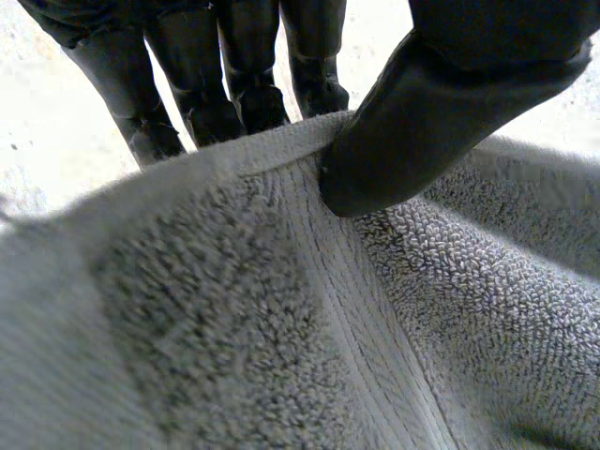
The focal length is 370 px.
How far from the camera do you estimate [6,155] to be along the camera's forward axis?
53.7 centimetres

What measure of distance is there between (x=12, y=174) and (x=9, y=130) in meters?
0.065

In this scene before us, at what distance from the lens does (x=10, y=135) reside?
21.18 inches

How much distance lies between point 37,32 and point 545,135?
1004 mm

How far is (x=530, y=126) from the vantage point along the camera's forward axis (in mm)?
831

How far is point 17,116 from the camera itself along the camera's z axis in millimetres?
540

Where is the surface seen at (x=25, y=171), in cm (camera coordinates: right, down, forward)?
(-41.1, -8.5, 54.4)

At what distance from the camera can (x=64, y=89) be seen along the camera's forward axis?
21.88 inches

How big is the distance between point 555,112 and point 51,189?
1047mm

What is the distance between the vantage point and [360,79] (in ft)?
2.282

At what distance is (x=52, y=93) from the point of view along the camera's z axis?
0.552 meters

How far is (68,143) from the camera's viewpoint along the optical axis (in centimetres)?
55.9

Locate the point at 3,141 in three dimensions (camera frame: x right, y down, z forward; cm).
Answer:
(-43.7, -12.8, 53.6)

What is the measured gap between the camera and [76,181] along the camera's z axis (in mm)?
564

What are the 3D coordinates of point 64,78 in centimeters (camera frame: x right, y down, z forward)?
(-36.1, -22.9, 55.5)
